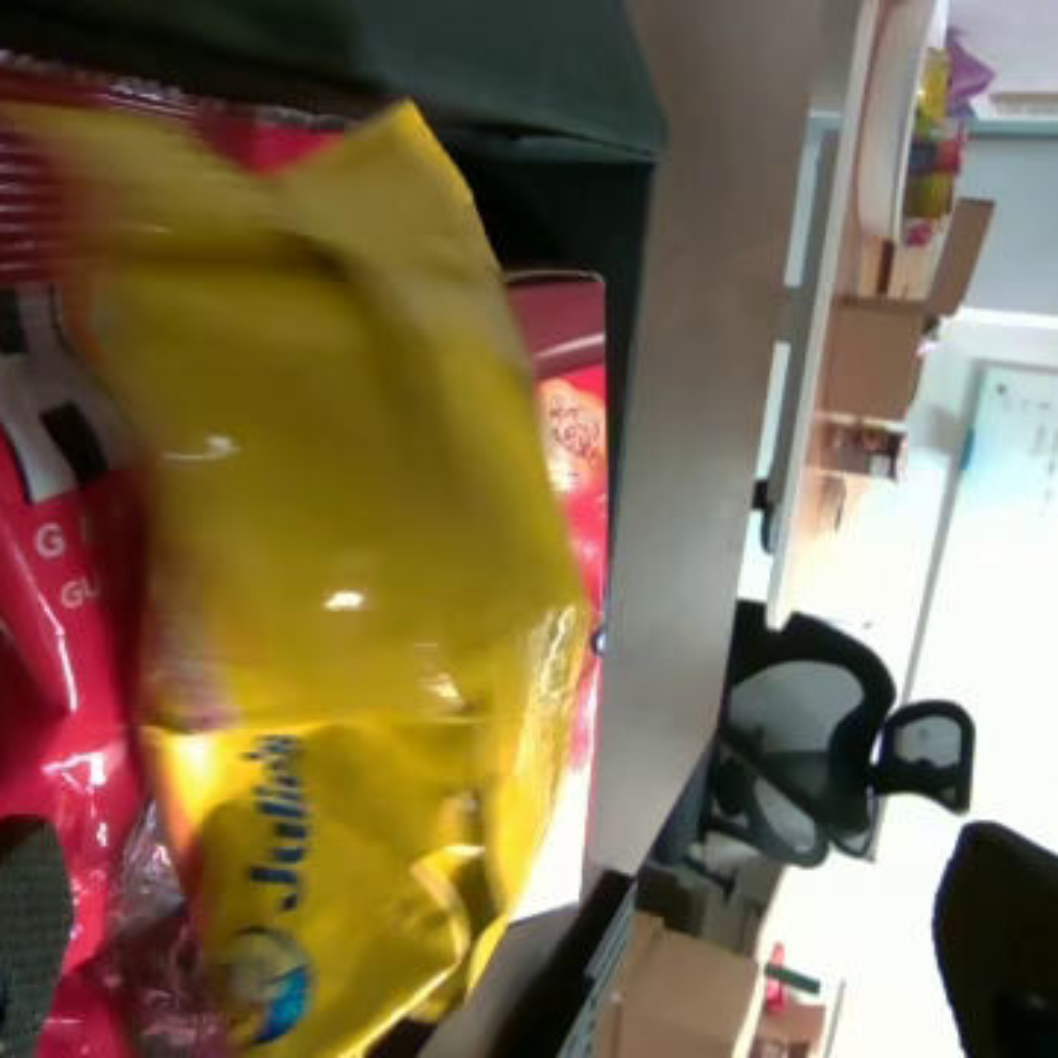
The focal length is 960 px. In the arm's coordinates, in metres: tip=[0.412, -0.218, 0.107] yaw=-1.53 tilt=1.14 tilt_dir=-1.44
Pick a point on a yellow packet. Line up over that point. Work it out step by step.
Yellow packet: at (371, 612)
Where the gripper would land: (222, 782)
Gap right in the picture ~ 0.018 m
Gap up in the picture ~ 0.015 m
Picture right, in the arm's axes = (cos(yaw), sin(yaw)) = (cos(-1.53), sin(-1.53)) = (0.041, -0.999)
Picture up, in the arm's axes = (-sin(yaw), cos(yaw)) = (0.999, 0.041)
Move = gap right * picture right + gap up * picture up = 0.018 * (0.041, -0.999) + 0.015 * (0.999, 0.041) = (0.016, -0.017) m
New position = tip + move = (0.412, -0.218) + (0.016, -0.017) = (0.428, -0.235) m
Length of the move = sqrt(0.016**2 + (-0.017)**2) = 0.023 m
Lined up before the move (within 0.02 m)? 0.023 >= 0.02, so no
